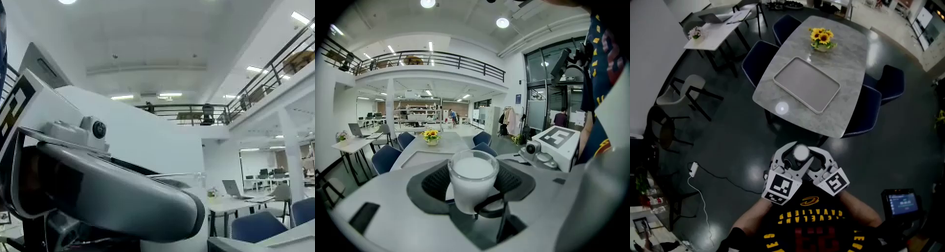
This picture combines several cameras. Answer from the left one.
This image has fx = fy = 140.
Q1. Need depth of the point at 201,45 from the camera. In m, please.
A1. around 4.94 meters

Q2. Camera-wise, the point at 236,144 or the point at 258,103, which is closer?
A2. the point at 258,103

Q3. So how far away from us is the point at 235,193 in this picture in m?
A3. around 1.43 meters

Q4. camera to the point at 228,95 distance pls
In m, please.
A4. around 6.10 meters

